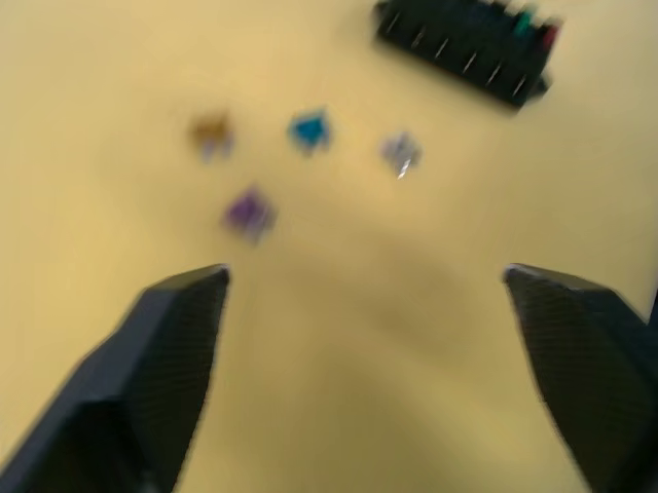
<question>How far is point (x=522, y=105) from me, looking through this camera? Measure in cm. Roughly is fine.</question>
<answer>I'd say 22 cm.</answer>
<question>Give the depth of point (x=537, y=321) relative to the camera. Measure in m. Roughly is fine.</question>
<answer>It's roughly 0.09 m from the lens.</answer>
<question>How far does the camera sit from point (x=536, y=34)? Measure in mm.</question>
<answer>I'd estimate 215 mm.</answer>
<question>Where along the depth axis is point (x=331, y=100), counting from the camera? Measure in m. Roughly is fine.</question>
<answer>Roughly 0.22 m.</answer>
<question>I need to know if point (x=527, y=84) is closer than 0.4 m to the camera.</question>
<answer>Yes</answer>
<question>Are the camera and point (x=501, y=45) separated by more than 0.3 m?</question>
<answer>No</answer>
